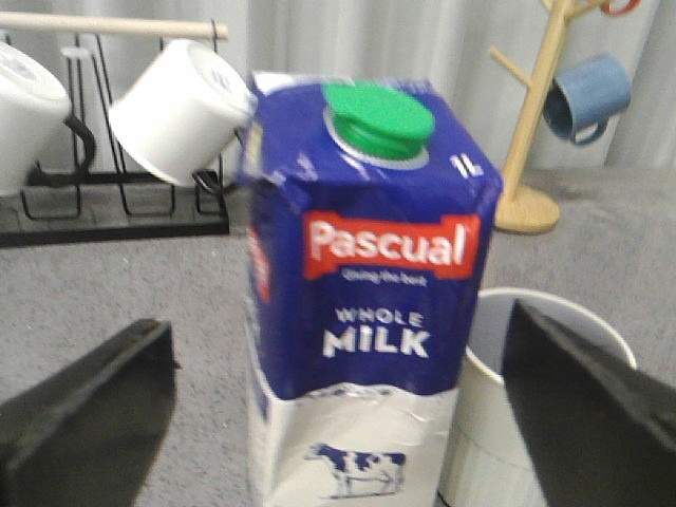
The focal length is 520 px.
pixel column 268, row 81/the green screw cap at column 378, row 114 farther from lens - Pixel column 268, row 81
pixel column 592, row 40 camera range - 69.6 centimetres
less depth (pixel column 614, row 274 vs pixel column 484, row 98) - Pixel column 614, row 274
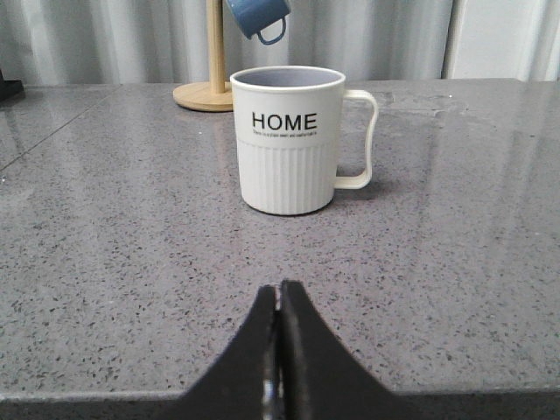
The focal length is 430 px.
pixel column 505, row 349/the cup at column 288, row 141 farther from lens - The cup at column 288, row 141
pixel column 104, row 334 camera range - 21.8 centimetres
less depth (pixel column 437, row 145 vs pixel column 269, row 100) - Pixel column 269, row 100
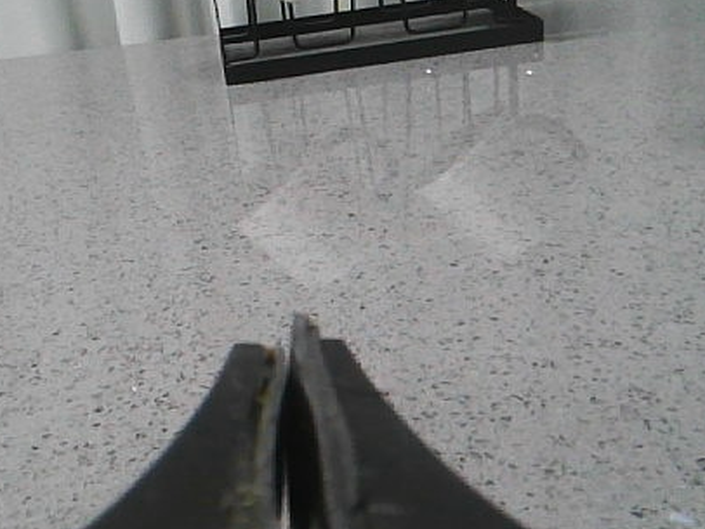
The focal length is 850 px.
pixel column 589, row 463/pixel column 181, row 28 farther from lens - Pixel column 181, row 28
pixel column 228, row 396 camera range - 10.1 centimetres
less depth (pixel column 58, row 354 vs pixel column 174, row 515) - Pixel column 174, row 515
